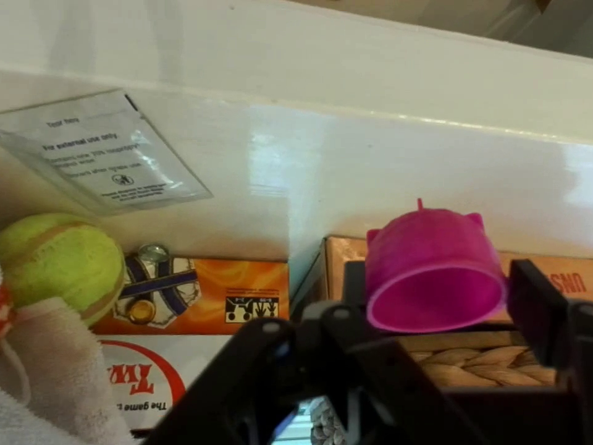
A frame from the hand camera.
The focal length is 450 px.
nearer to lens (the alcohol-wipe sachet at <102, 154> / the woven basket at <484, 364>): The alcohol-wipe sachet
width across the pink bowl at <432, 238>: 4.7 centimeters
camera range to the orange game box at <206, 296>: 28.8 centimeters
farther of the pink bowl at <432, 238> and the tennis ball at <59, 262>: The tennis ball
